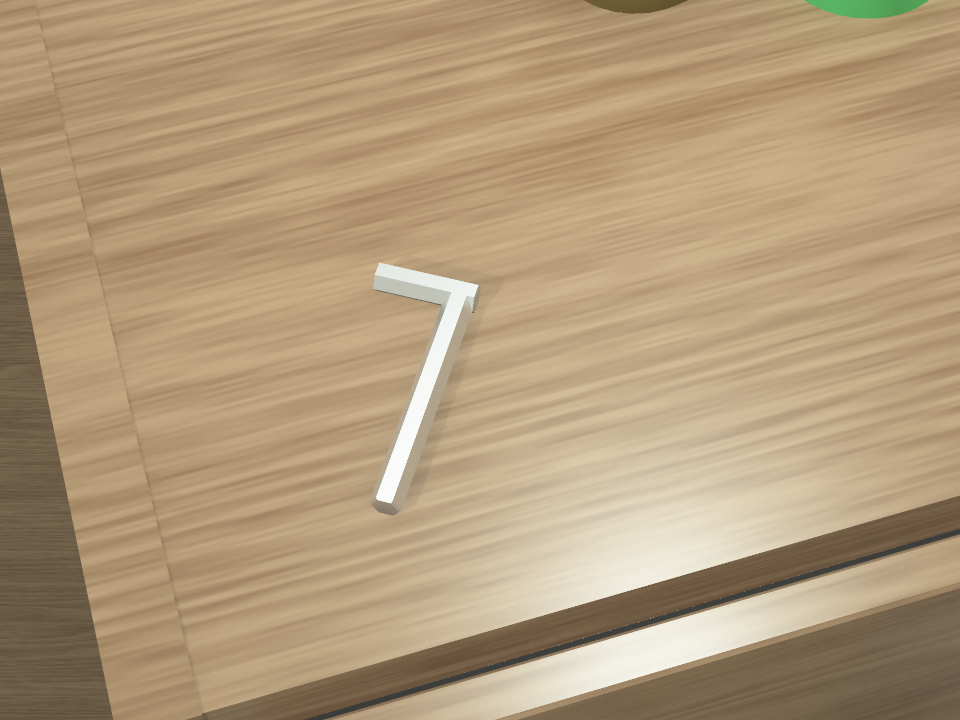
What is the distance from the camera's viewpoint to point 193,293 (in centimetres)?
40.5

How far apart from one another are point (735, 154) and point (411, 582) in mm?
136

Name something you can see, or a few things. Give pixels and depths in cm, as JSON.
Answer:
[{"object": "hex key", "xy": [426, 377], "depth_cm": 38.4}]

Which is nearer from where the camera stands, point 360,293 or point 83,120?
point 360,293

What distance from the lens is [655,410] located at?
386 mm

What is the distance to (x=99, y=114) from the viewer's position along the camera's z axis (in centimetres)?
43.6

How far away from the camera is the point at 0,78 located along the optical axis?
0.442 meters

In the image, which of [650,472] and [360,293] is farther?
[360,293]

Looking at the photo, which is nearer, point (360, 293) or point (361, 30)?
point (360, 293)

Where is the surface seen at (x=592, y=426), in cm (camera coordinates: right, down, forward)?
(2.4, 1.4, 38.4)

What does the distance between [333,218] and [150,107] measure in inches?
2.30

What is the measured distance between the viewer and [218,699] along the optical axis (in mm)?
350

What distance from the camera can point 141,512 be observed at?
373mm

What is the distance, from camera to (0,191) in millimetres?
1878

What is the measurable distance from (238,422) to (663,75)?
0.141 m

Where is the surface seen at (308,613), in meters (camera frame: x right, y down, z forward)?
(-0.035, 0.051, 0.360)

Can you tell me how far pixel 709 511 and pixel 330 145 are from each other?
132 mm

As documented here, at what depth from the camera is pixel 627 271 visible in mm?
407
